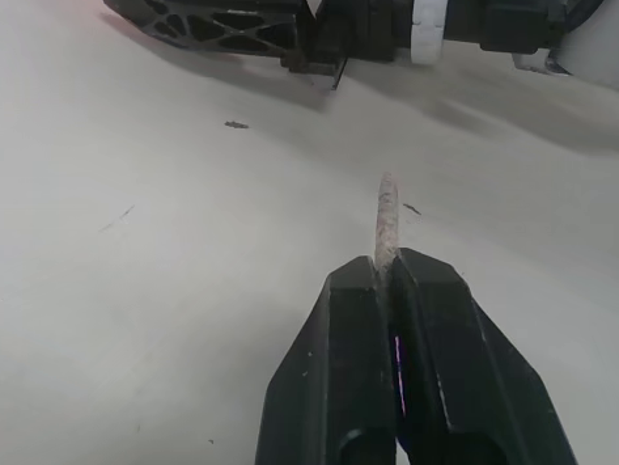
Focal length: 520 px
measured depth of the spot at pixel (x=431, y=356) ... 63 mm
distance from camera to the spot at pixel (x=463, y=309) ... 70 mm
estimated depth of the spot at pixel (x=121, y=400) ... 130 mm
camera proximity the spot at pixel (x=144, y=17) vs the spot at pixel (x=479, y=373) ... The spot at pixel (x=479, y=373)
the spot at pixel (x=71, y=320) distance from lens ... 140 mm
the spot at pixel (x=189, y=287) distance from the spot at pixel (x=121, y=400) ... 34 mm
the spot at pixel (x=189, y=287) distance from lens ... 149 mm
